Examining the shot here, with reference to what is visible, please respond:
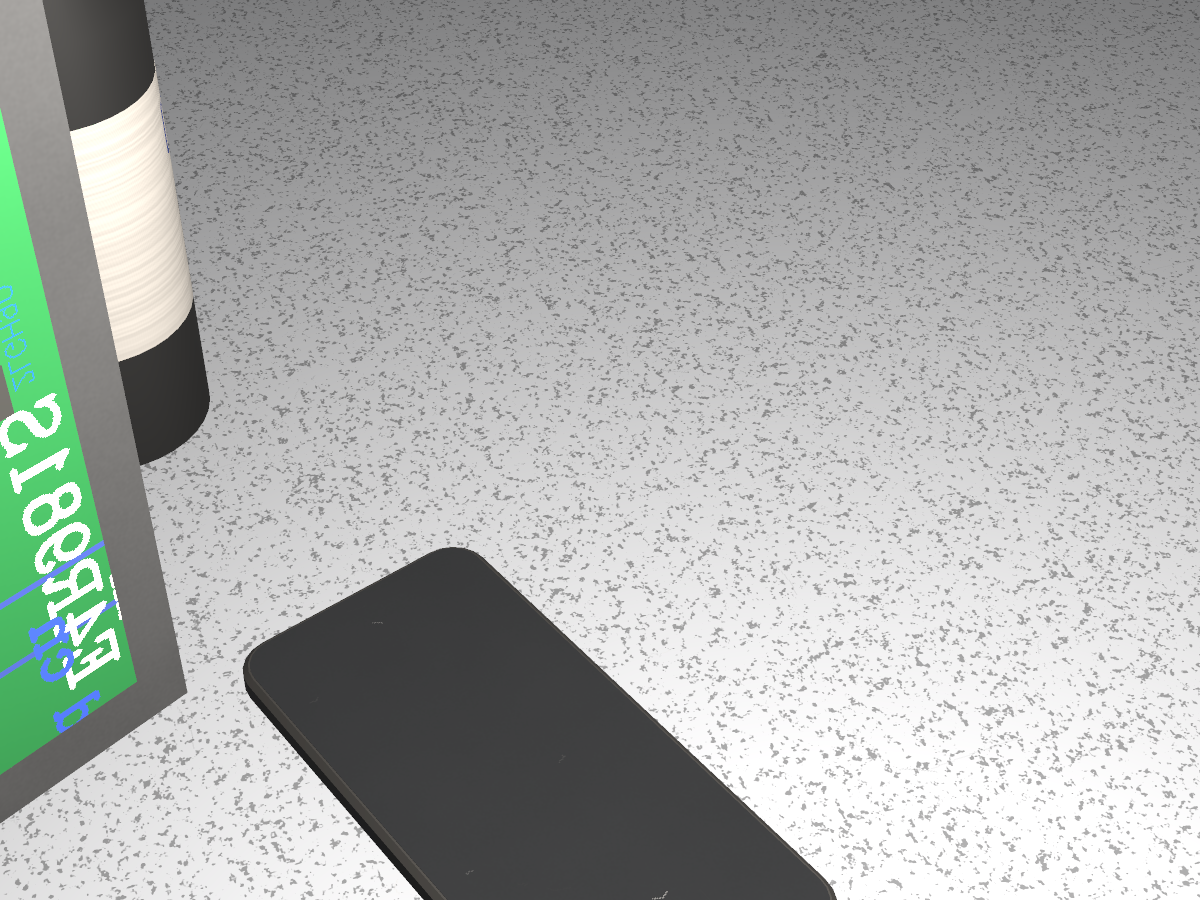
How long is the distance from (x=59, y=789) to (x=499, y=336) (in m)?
0.210

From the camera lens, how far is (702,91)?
68.3 cm

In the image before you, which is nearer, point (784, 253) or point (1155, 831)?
point (1155, 831)

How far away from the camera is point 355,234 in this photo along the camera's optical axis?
60.4cm

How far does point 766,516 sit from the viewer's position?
0.503 m

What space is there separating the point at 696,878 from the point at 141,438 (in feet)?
0.711

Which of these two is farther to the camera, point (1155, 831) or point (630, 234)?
point (630, 234)

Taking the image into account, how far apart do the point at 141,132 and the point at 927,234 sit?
0.941 ft

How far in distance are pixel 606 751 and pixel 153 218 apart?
0.626 ft

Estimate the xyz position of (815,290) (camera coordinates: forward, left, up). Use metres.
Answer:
(0.586, -0.074, 0.054)

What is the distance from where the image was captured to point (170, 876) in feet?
1.333

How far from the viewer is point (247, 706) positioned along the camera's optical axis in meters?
0.445

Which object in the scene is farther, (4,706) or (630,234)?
(630,234)

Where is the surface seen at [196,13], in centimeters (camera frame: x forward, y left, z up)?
(72.1, 17.0, 18.4)

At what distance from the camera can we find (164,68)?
68.7cm

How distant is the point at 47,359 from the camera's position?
0.782 ft

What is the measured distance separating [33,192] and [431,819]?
0.739 ft

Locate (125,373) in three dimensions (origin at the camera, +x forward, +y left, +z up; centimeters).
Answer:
(48.9, 13.5, 2.2)

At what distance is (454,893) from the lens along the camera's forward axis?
15.55 inches

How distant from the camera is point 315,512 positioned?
49.9 centimetres

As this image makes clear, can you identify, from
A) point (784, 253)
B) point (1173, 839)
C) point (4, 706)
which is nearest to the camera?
point (4, 706)

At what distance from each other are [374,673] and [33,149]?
0.798ft

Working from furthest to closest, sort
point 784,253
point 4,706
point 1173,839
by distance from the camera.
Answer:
point 784,253, point 1173,839, point 4,706
